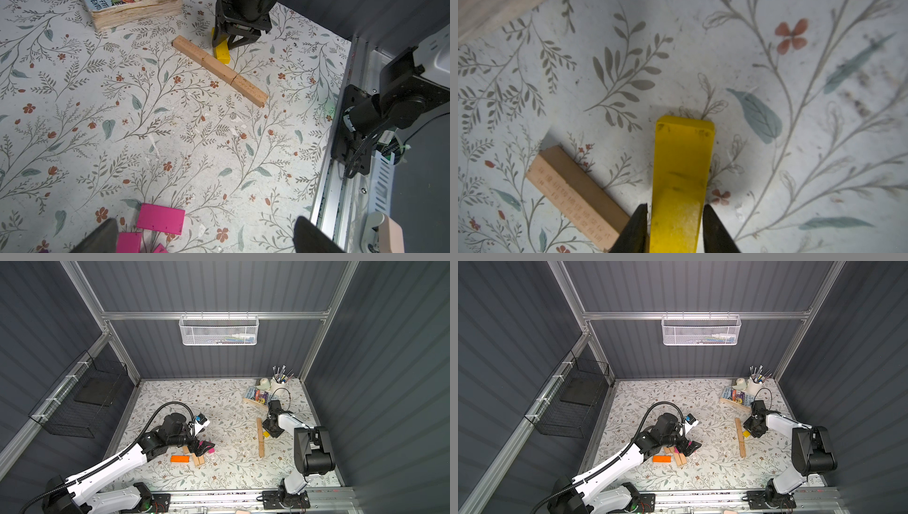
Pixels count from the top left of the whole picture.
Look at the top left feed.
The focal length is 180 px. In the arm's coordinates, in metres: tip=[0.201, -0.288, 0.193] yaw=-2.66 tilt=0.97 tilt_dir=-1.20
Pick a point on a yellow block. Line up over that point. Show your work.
Yellow block: pixel (221, 50)
Spot straight below the gripper: (185, 226)
Error right in the picture ≈ 0.062 m
Error up in the picture ≈ 0.313 m
Picture right, in the arm's axes = (cos(yaw), sin(yaw)) = (cos(-2.66), sin(-2.66)) = (-0.886, -0.463)
Picture up, in the arm's axes = (-sin(yaw), cos(yaw)) = (0.463, -0.886)
Move = error right * picture right + error up * picture up = 0.062 * (-0.886, -0.463) + 0.313 * (0.463, -0.886) = (0.090, -0.306) m
Goal = tip + move = (0.201, -0.288) + (0.090, -0.306) = (0.291, -0.594) m
Distance to move = sqrt(0.090^2 + (-0.306)^2) = 0.319 m
Lined up to begin with (within 0.02 m)? 0.319 >= 0.02, so no
